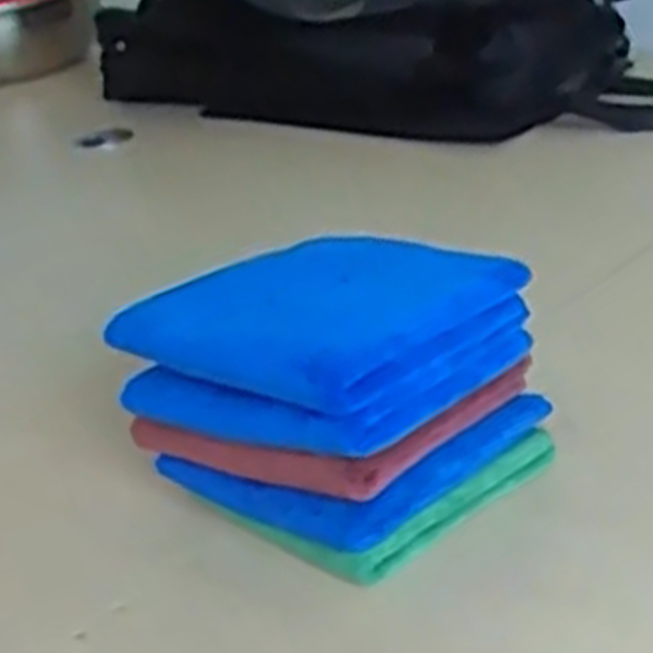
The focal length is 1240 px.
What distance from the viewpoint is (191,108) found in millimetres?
1665

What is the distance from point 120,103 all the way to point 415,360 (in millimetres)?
1196

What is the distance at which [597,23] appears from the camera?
149.5 centimetres

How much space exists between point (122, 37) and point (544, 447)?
1.09 m

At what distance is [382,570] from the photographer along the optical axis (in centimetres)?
64.8

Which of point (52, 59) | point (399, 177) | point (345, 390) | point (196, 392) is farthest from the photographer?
point (52, 59)

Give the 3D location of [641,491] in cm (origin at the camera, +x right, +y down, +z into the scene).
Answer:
(16.8, 8.7, 64.8)

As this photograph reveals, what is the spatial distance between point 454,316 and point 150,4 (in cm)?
100.9

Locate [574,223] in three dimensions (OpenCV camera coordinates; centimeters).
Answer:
(23.6, -9.7, 118.4)

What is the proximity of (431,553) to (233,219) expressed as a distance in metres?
0.78

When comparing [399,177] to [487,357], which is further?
[399,177]

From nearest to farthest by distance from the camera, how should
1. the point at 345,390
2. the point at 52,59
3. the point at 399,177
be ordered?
1. the point at 345,390
2. the point at 399,177
3. the point at 52,59

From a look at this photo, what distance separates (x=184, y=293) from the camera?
27.90 inches

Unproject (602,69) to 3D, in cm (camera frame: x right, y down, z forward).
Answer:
(32.7, -30.2, 149.1)

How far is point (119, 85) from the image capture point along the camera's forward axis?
5.511ft

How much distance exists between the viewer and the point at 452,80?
57.10 inches

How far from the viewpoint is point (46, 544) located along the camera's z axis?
1.56m

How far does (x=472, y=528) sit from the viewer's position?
0.68m

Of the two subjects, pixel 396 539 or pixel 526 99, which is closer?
pixel 396 539

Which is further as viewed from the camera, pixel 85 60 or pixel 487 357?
pixel 85 60

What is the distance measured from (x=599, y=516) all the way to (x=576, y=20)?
935mm

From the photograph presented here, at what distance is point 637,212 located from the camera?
3.743 feet

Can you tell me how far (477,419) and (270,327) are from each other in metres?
0.13
